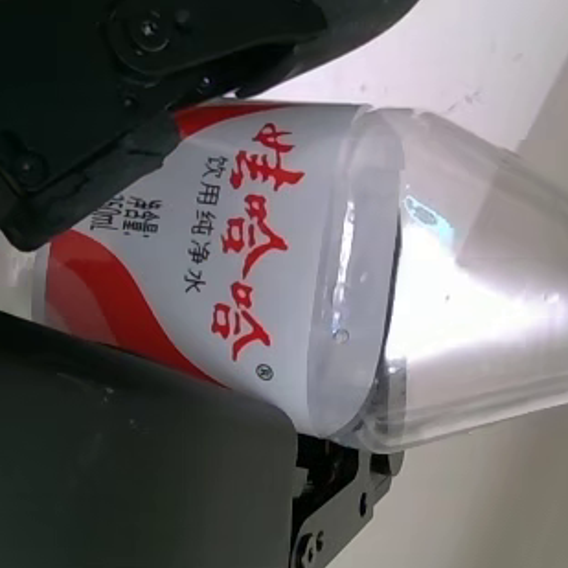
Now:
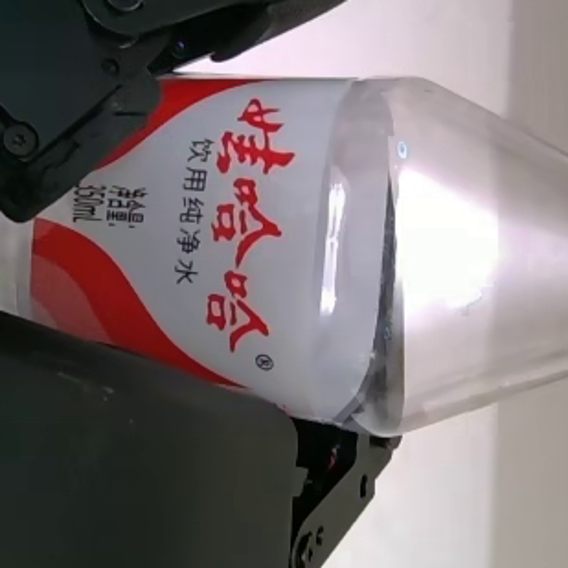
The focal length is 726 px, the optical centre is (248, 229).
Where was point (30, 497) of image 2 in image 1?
on the gripper
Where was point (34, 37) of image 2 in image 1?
moved
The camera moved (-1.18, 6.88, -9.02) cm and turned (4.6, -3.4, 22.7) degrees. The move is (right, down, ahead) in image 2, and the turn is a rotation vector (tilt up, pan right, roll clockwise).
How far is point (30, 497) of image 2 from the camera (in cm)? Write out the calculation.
Same point in image 1: it moves with the camera, so can't triangulate
Estimated depth ≈ 6.2 cm
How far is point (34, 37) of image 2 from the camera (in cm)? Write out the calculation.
Same point in image 1: it moved, so can't triangulate
Estimated depth ≈ 7.8 cm
